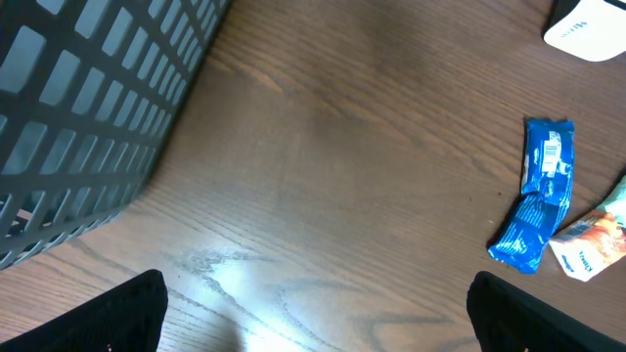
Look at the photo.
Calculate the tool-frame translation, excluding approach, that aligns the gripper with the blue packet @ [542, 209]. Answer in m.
The in-plane displacement from the gripper axis to the blue packet @ [542, 209] amounts to 0.268 m right and 0.126 m down.

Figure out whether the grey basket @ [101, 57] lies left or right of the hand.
Relative to my fingers, the grey basket @ [101, 57] is on my left.

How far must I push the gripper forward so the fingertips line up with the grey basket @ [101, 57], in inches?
The forward distance from the fingertips along the approach axis to the grey basket @ [101, 57] is 4.6 in.

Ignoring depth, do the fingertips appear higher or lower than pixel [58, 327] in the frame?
The fingertips are higher in the frame.

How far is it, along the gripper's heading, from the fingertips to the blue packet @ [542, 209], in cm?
Measured along the approach axis, the fingertips are short of the blue packet @ [542, 209] by 24.5 cm.

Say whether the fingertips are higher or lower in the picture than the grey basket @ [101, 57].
In the picture, the fingertips appear lower than the grey basket @ [101, 57].

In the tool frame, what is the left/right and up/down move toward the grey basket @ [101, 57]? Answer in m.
Aligning the claw with the grey basket @ [101, 57] in the tool frame takes 0.119 m left and 0.055 m up.

